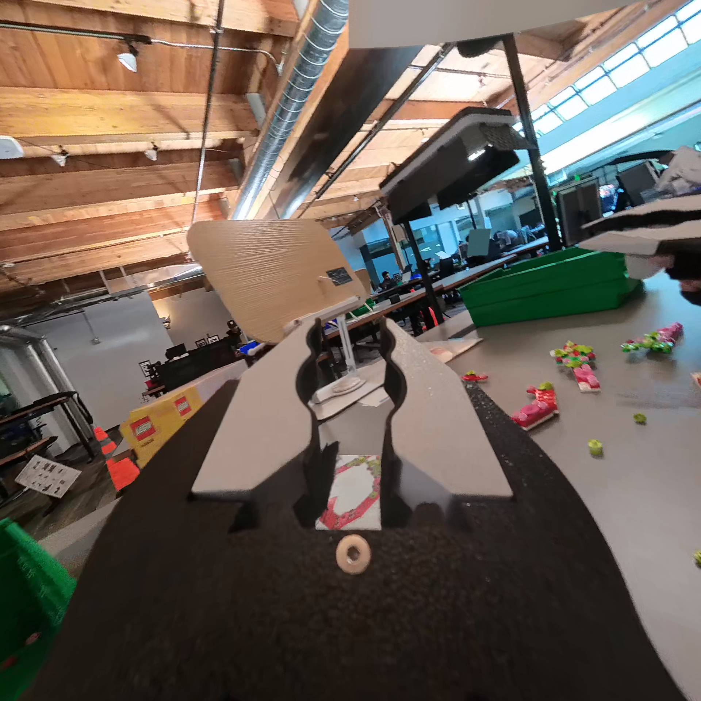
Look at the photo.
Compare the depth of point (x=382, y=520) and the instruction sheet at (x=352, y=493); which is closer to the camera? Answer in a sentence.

Point (x=382, y=520) sits closer.

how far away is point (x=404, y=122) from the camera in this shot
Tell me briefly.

Estimated at 4.727 m.

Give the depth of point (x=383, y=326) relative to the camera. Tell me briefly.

0.126 m from the camera.

